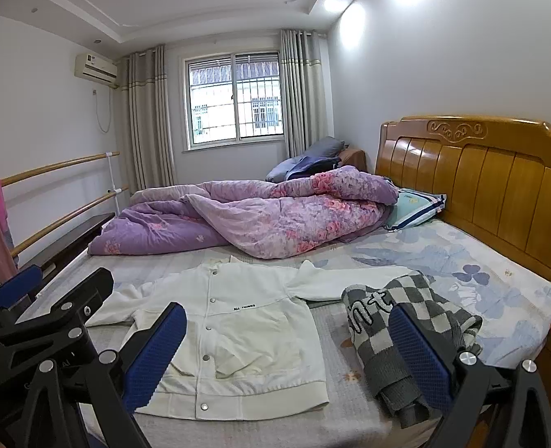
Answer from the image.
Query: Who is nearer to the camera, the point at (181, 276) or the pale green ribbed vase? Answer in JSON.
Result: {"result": null}
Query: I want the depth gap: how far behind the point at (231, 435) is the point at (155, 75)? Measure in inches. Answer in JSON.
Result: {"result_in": 98.4}
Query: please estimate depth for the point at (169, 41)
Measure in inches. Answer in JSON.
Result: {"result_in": 105.1}
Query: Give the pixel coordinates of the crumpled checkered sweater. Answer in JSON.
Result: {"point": [375, 340]}
